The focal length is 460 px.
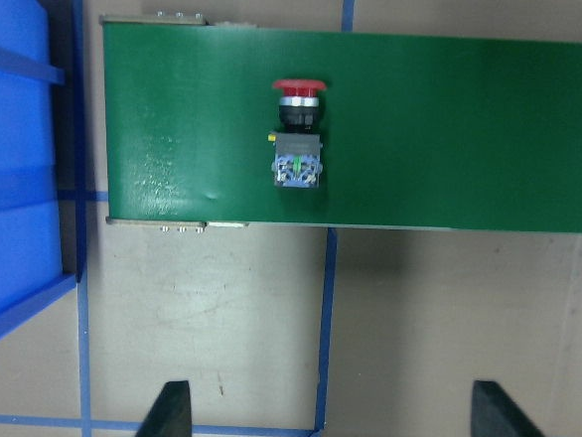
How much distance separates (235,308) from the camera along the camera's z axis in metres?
0.46

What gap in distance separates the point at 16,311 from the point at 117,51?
0.701 feet

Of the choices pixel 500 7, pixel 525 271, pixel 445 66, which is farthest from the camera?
pixel 525 271

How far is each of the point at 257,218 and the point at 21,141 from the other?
0.651 ft

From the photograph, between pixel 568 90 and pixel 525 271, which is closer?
pixel 568 90

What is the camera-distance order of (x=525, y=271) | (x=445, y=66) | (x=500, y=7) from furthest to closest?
1. (x=525, y=271)
2. (x=500, y=7)
3. (x=445, y=66)

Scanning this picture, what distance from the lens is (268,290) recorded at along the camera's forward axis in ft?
1.49

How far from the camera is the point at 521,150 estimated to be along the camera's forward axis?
36.2 cm

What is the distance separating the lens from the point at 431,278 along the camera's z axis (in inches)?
17.71

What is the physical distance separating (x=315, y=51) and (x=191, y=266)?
0.23m

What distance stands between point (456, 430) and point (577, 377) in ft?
0.44

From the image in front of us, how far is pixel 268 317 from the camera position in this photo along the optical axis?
45.8cm

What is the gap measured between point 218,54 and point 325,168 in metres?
0.12

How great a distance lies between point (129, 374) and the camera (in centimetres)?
46.8

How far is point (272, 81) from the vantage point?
0.35 metres

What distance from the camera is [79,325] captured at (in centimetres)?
46.0

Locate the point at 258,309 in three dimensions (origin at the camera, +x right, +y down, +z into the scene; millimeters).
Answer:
(-32, 90, 456)

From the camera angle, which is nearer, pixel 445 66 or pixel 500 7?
pixel 445 66

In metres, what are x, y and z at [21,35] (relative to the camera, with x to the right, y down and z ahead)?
(-0.211, -0.144, 0.365)

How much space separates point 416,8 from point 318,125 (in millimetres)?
154

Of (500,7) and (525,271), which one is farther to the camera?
(525,271)

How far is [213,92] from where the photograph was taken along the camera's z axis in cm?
35.7

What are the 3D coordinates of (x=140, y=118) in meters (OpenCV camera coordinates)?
(-0.116, -0.077, 0.360)
